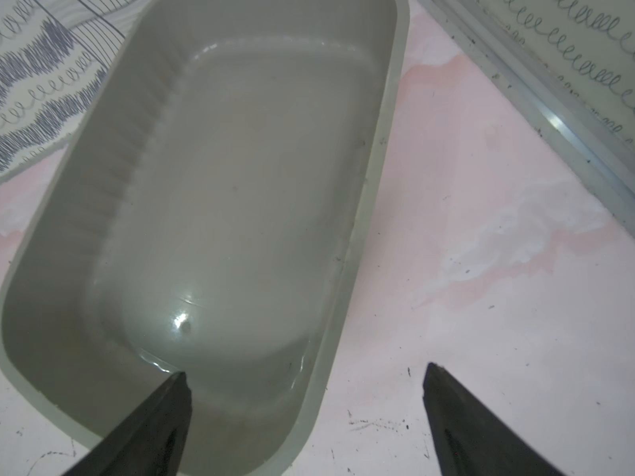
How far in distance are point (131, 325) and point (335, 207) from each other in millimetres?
207

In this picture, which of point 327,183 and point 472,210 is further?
point 327,183

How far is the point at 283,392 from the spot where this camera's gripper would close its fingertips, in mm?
118

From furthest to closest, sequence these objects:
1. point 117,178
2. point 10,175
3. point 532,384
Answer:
point 10,175
point 117,178
point 532,384

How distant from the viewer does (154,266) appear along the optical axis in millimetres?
244

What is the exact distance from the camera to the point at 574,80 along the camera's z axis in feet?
0.817

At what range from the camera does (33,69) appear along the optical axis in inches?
10.69

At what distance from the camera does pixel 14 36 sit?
0.801 feet

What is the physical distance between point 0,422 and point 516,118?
0.511 meters

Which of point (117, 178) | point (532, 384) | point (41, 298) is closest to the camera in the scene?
point (532, 384)

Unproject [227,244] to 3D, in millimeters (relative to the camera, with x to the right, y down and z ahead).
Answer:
(-81, 5, 236)

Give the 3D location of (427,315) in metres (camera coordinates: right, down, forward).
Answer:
(0.078, 0.051, 0.195)

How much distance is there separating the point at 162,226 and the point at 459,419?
0.269 m

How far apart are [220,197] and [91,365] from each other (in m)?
0.164

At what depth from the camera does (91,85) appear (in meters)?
0.309

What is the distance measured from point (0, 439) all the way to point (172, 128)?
1.024ft

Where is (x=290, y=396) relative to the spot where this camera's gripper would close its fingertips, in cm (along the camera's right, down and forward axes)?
(-1.6, 5.8, 9.9)

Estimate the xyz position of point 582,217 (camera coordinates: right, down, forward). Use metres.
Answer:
(0.183, -0.014, 0.193)

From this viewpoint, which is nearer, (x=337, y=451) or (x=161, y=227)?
(x=337, y=451)

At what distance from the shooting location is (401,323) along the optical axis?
0.196m

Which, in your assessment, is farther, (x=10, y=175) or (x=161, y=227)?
(x=10, y=175)

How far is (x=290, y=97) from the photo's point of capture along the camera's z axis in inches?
10.54

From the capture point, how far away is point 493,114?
0.735 ft

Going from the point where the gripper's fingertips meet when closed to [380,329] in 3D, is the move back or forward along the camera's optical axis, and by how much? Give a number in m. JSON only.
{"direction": "forward", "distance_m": 0.101}

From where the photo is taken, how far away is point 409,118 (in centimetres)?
23.7

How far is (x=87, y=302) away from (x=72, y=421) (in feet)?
0.388

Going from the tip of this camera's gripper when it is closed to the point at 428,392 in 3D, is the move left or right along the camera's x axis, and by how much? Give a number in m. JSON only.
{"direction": "right", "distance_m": 0.042}
